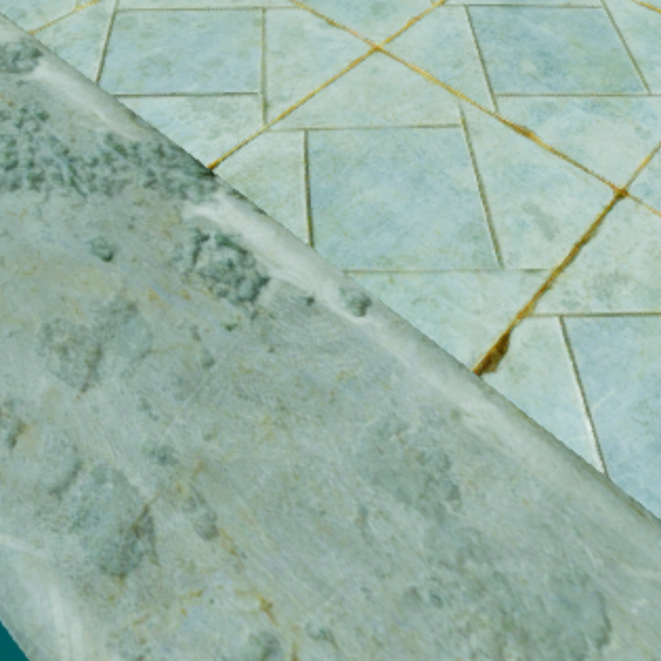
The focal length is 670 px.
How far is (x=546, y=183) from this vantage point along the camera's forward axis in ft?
5.86

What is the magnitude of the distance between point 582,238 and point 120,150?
1153 millimetres

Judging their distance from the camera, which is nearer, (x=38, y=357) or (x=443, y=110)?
(x=38, y=357)

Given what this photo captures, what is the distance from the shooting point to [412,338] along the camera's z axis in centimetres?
123

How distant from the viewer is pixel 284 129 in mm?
1917

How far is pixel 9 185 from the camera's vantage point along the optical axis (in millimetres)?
1425

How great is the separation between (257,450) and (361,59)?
140 centimetres

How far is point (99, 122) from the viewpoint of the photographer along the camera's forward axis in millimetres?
1501

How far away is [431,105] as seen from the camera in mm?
1941

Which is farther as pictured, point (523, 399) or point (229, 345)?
point (523, 399)

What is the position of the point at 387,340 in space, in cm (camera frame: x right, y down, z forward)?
(11, 1, 122)

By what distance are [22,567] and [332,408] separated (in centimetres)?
49

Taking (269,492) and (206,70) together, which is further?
(206,70)

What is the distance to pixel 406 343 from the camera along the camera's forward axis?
1221mm

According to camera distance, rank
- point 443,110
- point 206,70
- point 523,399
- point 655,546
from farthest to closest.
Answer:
point 206,70
point 443,110
point 523,399
point 655,546

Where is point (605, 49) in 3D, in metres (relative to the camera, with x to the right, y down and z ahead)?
(0.92, -0.94, 2.04)

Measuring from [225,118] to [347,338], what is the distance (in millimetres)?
1024

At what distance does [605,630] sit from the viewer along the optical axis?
1.02 meters

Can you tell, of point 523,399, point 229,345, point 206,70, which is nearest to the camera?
point 229,345

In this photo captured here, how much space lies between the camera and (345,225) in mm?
1749

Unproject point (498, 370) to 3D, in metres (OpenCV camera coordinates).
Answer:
(0.39, 0.08, 1.55)

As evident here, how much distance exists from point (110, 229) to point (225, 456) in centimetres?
52

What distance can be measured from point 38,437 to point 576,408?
1.06 m
